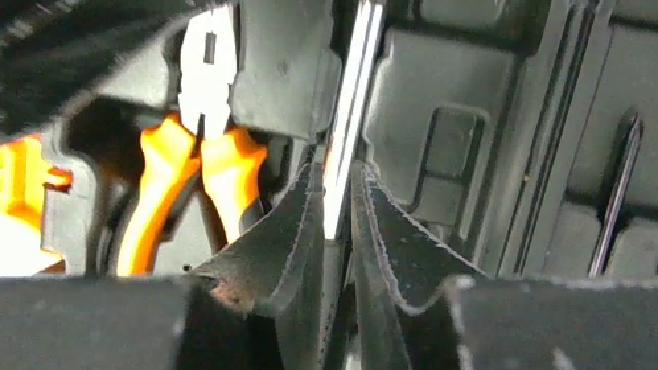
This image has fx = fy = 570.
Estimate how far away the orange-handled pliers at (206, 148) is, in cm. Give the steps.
Actual span ≈ 4.0 cm
Edges: (143, 133), (261, 162)
Apparent span = √((261 − 143)² + (162 − 133)²) = 122 px
Distance = focal length × actual span / apparent span = 570 × 4.0 / 122 = 18.7 cm
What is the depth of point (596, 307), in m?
0.033
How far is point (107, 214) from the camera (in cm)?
18.9
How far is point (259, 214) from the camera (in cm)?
19.0
